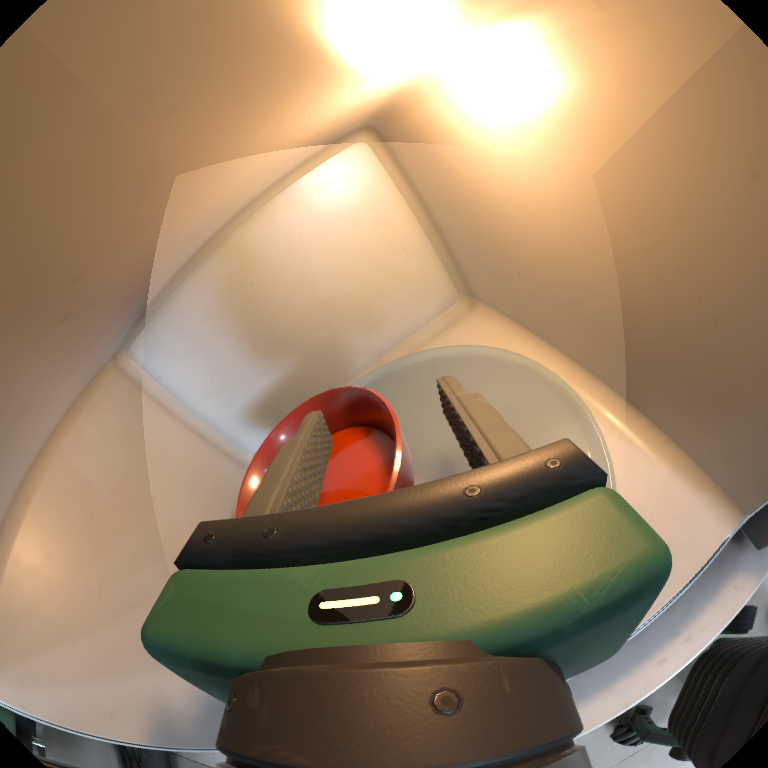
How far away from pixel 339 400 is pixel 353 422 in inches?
0.88

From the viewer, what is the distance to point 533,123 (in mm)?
82

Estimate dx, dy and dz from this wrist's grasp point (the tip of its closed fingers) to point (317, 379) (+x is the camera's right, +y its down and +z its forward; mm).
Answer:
(-72, -22, 144)

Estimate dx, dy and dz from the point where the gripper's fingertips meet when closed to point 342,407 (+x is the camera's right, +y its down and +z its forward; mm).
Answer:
(-31, 1, 51)

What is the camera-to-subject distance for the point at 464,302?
323mm

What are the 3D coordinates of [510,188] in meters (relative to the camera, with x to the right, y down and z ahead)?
(0.067, -0.104, 0.131)

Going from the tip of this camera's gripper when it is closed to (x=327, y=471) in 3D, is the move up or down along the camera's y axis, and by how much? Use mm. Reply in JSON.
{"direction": "down", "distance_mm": 49}

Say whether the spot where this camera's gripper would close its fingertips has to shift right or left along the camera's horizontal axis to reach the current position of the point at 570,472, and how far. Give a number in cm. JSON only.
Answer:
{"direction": "right", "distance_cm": 4.2}

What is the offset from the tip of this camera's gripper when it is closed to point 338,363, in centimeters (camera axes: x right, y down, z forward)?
(-4.8, -3.9, 14.1)

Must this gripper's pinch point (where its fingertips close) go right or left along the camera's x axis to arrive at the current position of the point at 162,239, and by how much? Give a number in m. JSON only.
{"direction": "left", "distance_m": 0.092}

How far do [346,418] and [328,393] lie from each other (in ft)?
0.08

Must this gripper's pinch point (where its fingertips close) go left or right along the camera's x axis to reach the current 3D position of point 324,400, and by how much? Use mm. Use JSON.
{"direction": "left", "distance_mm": 46}

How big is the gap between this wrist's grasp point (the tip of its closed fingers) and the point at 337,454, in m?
0.07

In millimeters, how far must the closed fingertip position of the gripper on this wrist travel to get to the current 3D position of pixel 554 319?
133

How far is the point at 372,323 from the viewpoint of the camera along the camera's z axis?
1.026ft

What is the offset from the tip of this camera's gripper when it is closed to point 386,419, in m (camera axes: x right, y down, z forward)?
(0.002, 0.006, 0.018)

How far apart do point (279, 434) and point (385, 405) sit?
0.11m

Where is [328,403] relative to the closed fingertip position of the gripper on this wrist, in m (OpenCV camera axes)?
(-0.043, -0.002, 0.053)

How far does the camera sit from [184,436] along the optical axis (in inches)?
11.04

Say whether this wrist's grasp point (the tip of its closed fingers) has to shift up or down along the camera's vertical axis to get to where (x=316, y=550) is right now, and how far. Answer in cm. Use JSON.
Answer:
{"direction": "down", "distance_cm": 1.9}
